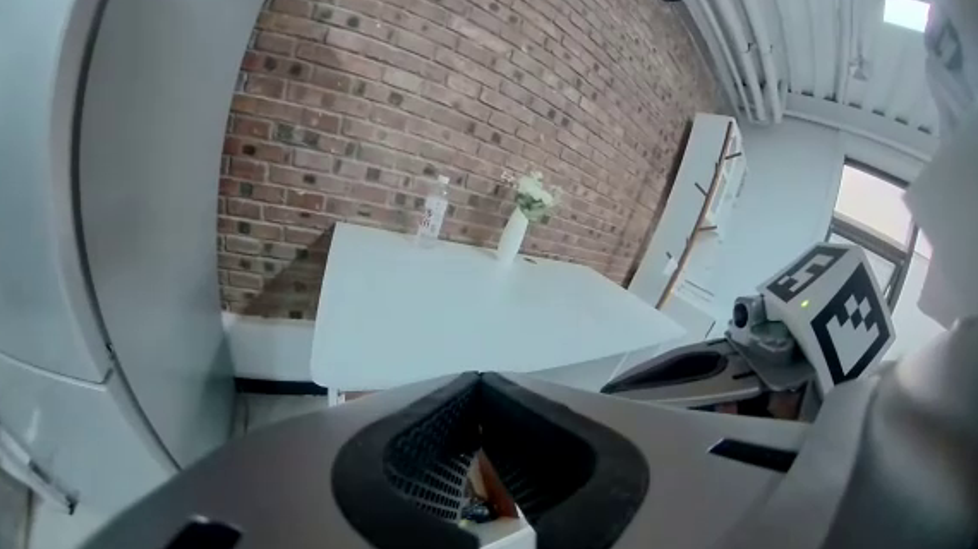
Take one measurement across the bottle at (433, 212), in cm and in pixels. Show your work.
Physical size ≈ 20.0 cm
Opposite edges: (425, 242), (443, 176)
Apparent size = sqrt((443 - 425)^2 + (242 - 176)^2) = 68 px
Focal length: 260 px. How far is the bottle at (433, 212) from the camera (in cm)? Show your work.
Distance = focal length * physical size / apparent size = 260 * 20.0 / 68 = 76.5 cm
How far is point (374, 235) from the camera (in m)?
0.739
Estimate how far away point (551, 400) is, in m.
0.073
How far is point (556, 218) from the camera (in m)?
1.137
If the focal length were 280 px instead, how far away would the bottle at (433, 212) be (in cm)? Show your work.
Distance = focal length * physical size / apparent size = 280 * 20.0 / 68 = 82.4 cm
